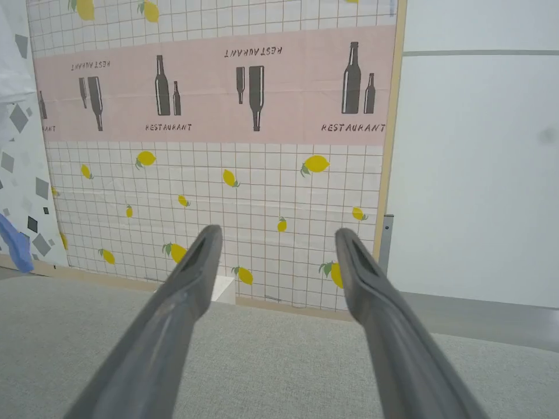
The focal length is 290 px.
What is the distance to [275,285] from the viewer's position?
100.2cm

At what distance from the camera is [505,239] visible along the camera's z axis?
37.97 inches

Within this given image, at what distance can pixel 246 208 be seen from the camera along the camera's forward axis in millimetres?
963

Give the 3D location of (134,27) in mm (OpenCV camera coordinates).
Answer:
(-473, -593, 890)

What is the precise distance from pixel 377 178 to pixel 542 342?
2.704ft

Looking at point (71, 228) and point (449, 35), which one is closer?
point (449, 35)

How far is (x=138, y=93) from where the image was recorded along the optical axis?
94.9 centimetres

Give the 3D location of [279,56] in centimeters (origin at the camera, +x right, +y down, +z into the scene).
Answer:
(-0.1, -44.4, 82.3)

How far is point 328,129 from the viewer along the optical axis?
2.765ft

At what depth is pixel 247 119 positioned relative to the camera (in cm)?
88.9

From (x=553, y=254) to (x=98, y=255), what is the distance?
168.2cm

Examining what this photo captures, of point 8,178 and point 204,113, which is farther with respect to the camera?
point 8,178

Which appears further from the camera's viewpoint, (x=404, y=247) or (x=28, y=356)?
(x=404, y=247)

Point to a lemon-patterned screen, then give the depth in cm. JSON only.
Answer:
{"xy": [257, 175], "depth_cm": 92.7}

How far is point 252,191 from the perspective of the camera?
94.4cm

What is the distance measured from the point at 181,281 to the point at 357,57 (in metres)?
0.86

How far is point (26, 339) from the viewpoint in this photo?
373 mm

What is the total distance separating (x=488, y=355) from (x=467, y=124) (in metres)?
0.77
